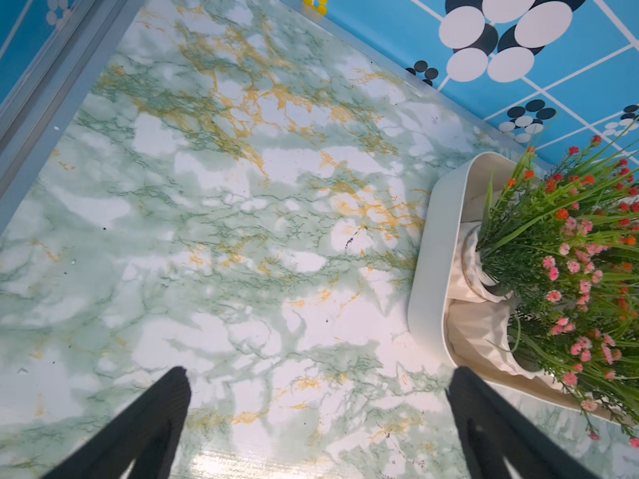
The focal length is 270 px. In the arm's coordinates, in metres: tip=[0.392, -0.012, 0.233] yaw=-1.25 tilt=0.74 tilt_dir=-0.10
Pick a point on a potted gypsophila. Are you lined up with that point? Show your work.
Potted gypsophila: pixel (580, 246)
Where the gripper would land if lowered straight down: (244, 316)
Offset right in the image ≈ 0.273 m
Offset up in the image ≈ 0.061 m
Image right, in the arm's axes = (cos(yaw), sin(yaw)) = (cos(-1.25), sin(-1.25)) = (0.315, -0.949)
Image up, in the arm's axes = (-sin(yaw), cos(yaw)) = (0.949, 0.315)
Move = offset right × image right + offset up × image up = 0.273 × (0.315, -0.949) + 0.061 × (0.949, 0.315) = (0.144, -0.240) m
Goal = tip + move = (0.392, -0.012) + (0.144, -0.240) = (0.536, -0.252) m
Distance to move = √(0.144² + (-0.240)²) = 0.280 m
Lined up (within 0.02 m)? 0.280 ≥ 0.02, so no
